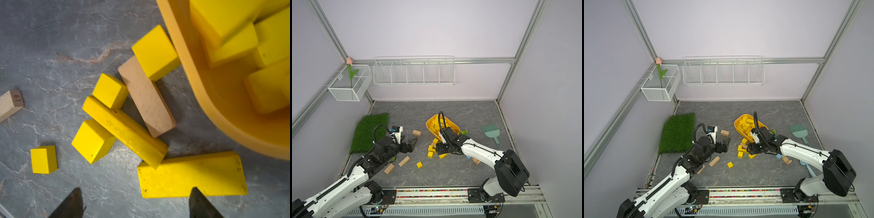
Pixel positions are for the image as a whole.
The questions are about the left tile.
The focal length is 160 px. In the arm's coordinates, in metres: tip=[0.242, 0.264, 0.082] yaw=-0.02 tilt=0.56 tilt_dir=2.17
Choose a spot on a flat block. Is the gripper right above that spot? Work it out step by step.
Flat block: at (192, 174)
Where the gripper would land: (154, 165)
Error right in the image ≈ 0.033 m
Error up in the image ≈ -0.004 m
Image right, in the arm's axes = (cos(yaw), sin(yaw)) = (cos(-0.02), sin(-0.02)) = (1.000, -0.020)
Image up, in the arm's axes = (-sin(yaw), cos(yaw)) = (0.020, 1.000)
Move = error right × image right + error up × image up = 0.033 × (1.000, -0.020) + (-0.004) × (0.020, 1.000) = (0.033, -0.005) m
New position = tip + move = (0.242, 0.264) + (0.033, -0.005) = (0.275, 0.259) m
Distance to move = √(0.033² + (-0.005)²) = 0.033 m
Lined up (within 0.02 m)? 0.033 ≥ 0.02, so no
